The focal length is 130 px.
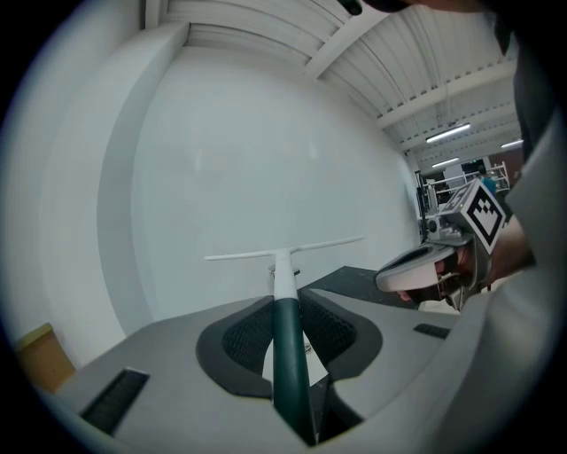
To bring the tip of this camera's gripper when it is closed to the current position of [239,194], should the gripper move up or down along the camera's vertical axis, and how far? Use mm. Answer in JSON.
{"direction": "up", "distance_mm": 191}

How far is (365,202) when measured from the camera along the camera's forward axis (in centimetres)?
109.8

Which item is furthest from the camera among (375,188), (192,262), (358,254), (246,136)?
(375,188)

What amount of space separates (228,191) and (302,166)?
46.5 cm

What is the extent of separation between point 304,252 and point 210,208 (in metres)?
0.496

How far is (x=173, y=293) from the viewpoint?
38.1 centimetres

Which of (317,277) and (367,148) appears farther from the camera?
(367,148)

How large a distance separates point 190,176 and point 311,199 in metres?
0.621

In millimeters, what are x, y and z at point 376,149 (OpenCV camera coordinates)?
(1332, -1103, 1535)

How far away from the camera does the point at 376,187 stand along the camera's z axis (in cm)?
130.1

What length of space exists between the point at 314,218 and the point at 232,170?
49.5 centimetres

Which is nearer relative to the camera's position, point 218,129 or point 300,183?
point 218,129

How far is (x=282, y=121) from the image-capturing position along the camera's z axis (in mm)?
725

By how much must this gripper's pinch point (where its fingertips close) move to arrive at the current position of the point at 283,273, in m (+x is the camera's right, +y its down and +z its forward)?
(-0.008, -0.007, 0.017)

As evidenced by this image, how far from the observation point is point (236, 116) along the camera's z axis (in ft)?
1.881

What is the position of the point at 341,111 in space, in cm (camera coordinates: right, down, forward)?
(65.9, -132.0, 118.2)

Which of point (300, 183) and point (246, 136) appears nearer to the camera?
point (246, 136)

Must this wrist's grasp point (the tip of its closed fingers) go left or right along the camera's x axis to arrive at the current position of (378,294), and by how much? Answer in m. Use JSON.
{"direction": "right", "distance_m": 0.363}

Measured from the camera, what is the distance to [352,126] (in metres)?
1.236

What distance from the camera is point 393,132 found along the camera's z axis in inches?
86.77

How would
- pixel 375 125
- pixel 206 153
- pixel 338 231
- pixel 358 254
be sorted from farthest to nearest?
pixel 375 125, pixel 358 254, pixel 338 231, pixel 206 153

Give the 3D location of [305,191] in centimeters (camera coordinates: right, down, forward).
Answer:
(12.1, -19.6, 74.4)

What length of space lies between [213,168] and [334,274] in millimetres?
825

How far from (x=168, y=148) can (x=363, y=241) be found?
1.365 m

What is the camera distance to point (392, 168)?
71.46 inches

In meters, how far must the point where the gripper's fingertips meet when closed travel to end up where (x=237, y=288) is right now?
0.493

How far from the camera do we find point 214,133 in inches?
20.28
